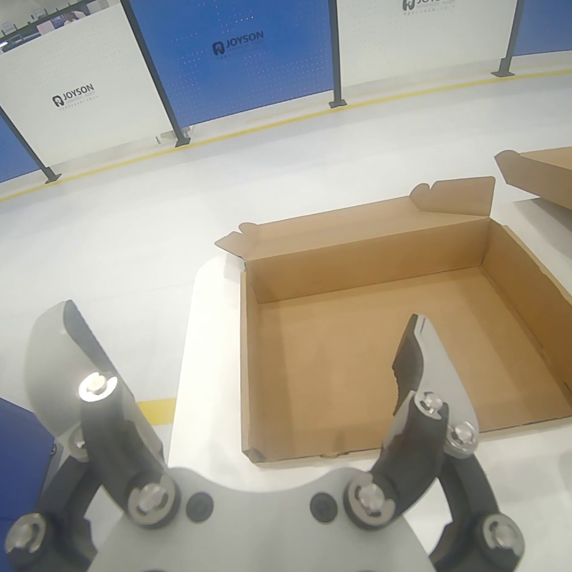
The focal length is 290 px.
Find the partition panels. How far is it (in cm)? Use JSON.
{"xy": [229, 54], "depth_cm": 235.5}
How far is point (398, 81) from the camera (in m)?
2.59
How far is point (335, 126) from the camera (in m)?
2.44
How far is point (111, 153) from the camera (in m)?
3.02
